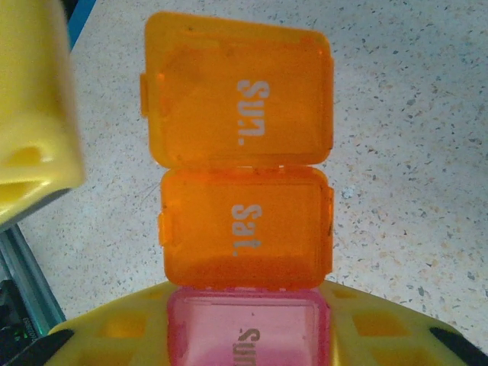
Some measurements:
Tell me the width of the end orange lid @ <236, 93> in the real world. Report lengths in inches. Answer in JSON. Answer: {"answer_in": 1.7}
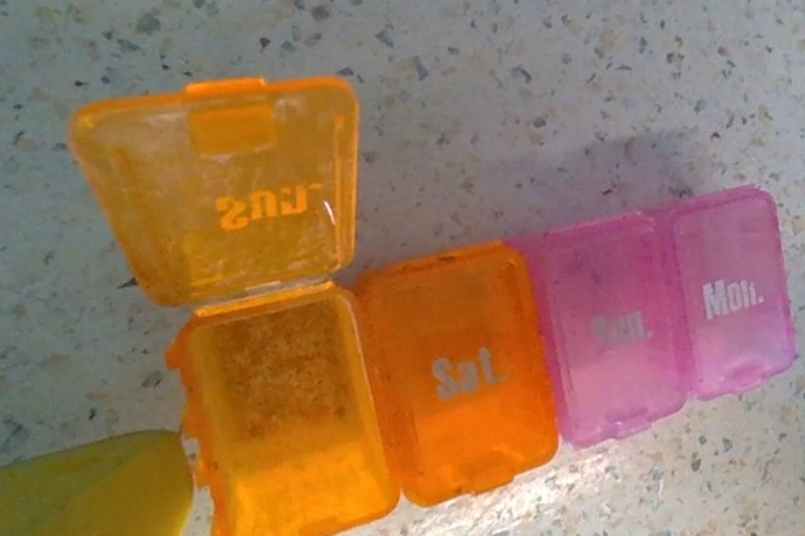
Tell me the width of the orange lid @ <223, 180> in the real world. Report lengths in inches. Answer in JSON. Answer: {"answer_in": 1.1}
